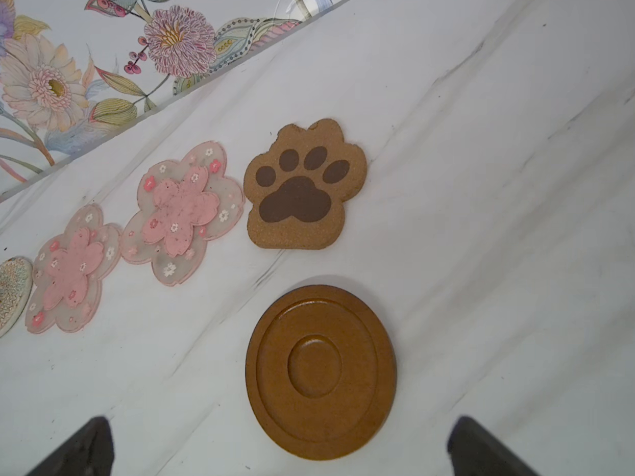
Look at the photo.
### Measure the sideways offset of the wooden disc at <319, 371> from the jaws. In cm, please. Roughly is fine.
right by 3 centimetres

### please estimate depth for the wooden disc at <319, 371>
In cm, please. Roughly is fine.
24 centimetres

